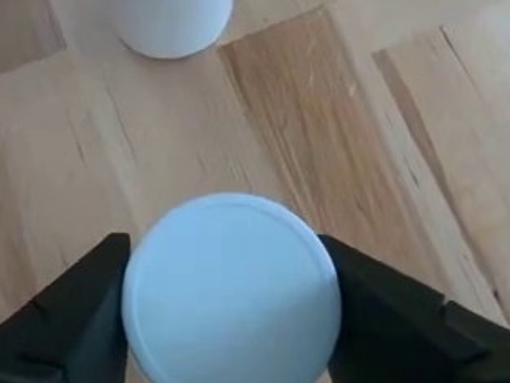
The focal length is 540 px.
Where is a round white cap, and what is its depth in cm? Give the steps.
Position in the image: (231, 294)
Opposite edges: (122, 307), (339, 307)
Size in pixels = 339 - 122 = 217 px
Real size ≈ 3.4 cm
Depth = focal length · real size / size in pixels = 540 · 3.4 / 217 = 8.5 cm
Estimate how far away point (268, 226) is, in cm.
8.6
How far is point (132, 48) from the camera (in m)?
0.168
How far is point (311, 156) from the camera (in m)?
0.162
